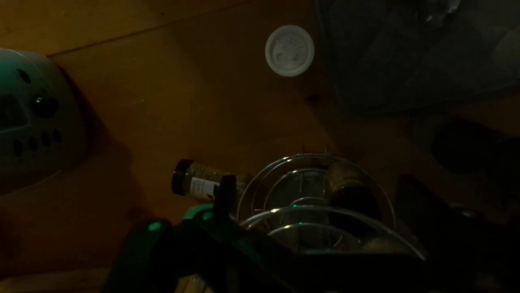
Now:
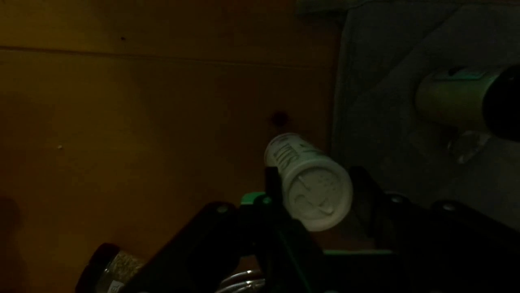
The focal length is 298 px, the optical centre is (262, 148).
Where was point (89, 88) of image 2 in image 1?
[150, 55]
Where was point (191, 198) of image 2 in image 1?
[233, 117]
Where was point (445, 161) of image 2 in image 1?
[425, 32]
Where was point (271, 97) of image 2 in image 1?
[270, 23]
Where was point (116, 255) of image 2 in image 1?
[191, 164]
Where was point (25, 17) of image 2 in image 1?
[103, 19]
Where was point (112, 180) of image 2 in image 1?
[178, 116]
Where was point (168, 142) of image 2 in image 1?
[207, 79]
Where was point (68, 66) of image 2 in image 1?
[134, 44]
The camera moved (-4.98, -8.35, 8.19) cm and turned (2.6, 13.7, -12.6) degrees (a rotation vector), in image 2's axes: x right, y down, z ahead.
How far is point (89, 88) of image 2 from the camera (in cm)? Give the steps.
In image 1: (150, 55)
Lens distortion: small
With the camera's turn undone = (150, 55) rotated by (-2.6, -13.7, 12.6) degrees = (88, 27)
Shift in y = 27 - 88 = -61 px
Pixels from centre = 27 - 148 = -121 px
Depth = (focal length * move down - pixels from centre * move ahead) / shift = (298 * (-8.35) - (-121) * 8.19) / (-61) = (-2488.3 - (-990.99)) / (-61) = -1497.31 / (-61) = 24.5 cm
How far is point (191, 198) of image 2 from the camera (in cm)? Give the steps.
In image 1: (233, 117)
Lens distortion: small
With the camera's turn undone = (233, 117) rotated by (-2.6, -13.7, 12.6) degrees = (165, 115)
Shift in y = 115 - 198 = -83 px
Pixels from centre = 115 - 148 = -33 px
Depth = (focal length * move down - pixels from centre * move ahead) / shift = (298 * (-8.35) - (-33) * 8.19) / (-83) = (-2488.3 - (-270.27)) / (-83) = -2218.03 / (-83) = 26.7 cm
